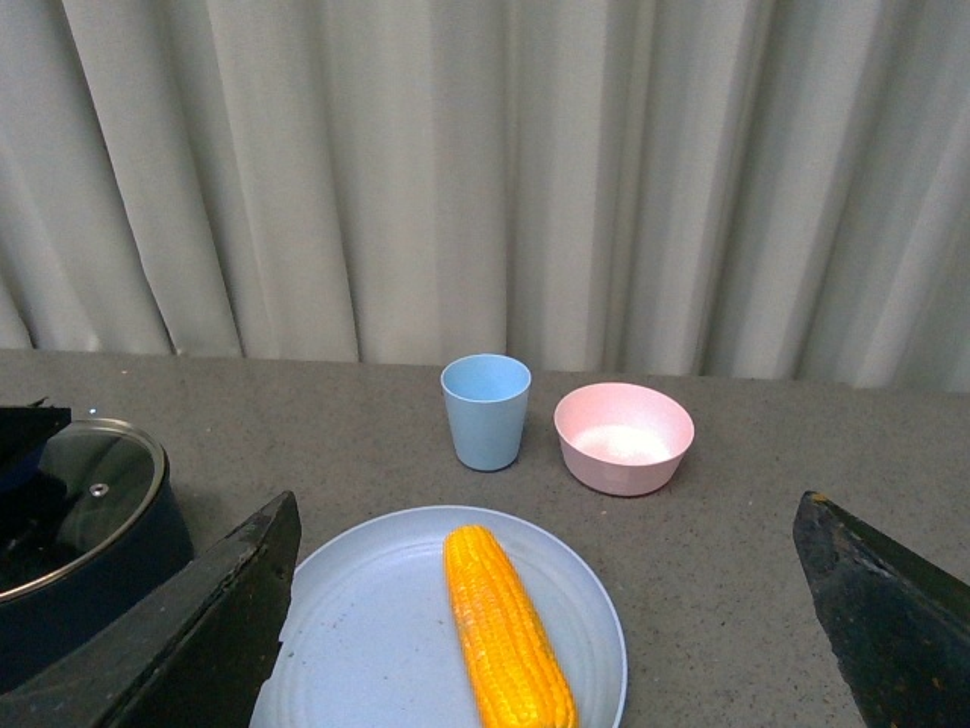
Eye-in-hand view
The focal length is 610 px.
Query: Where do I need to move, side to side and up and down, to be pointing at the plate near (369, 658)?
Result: left: 0.082 m, down: 0.277 m
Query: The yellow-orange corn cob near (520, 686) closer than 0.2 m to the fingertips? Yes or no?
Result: no
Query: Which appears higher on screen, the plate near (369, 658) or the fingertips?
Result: the fingertips
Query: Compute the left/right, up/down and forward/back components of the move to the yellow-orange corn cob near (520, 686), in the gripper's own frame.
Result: right: 0.010 m, down: 0.228 m, forward: 0.112 m
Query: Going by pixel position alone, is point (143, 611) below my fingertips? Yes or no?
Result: yes
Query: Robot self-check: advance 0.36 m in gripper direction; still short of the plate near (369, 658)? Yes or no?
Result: no
